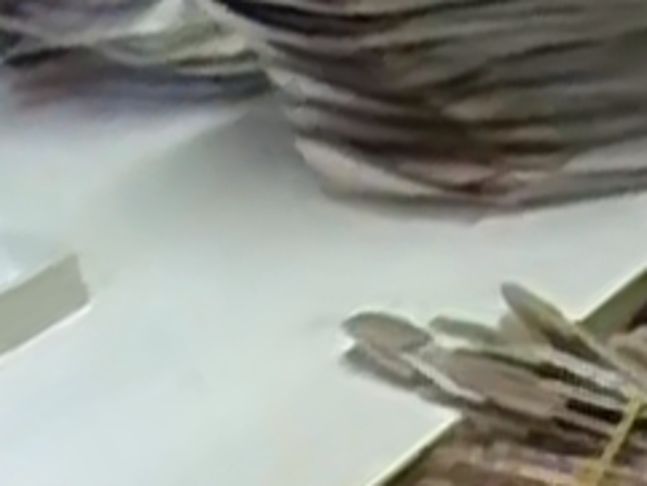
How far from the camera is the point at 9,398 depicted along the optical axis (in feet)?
2.982

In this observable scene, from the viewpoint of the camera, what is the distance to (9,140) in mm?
1185

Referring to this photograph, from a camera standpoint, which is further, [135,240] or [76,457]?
[135,240]

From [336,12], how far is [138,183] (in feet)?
0.456

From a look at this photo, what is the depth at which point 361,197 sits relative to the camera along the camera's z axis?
1044 millimetres

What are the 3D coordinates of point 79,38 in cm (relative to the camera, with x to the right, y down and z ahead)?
(-13.4, -11.2, 118.6)

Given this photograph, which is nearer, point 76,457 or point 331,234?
point 76,457

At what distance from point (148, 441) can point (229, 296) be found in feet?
0.415

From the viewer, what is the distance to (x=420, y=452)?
78.8cm

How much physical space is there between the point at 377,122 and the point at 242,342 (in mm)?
176

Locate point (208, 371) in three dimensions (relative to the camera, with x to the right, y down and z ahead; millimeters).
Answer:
(-49, 54, 913)

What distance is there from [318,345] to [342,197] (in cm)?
14.2

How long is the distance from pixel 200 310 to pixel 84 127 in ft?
0.838

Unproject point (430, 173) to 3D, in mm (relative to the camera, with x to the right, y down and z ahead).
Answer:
(52, -34, 1046)

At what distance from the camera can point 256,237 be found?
102.4 cm

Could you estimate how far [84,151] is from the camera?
3.766 ft

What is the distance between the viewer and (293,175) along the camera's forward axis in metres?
1.074

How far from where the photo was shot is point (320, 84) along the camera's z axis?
1.074 m

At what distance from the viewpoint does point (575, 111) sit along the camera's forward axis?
1061mm

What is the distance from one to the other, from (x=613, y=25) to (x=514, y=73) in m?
0.056
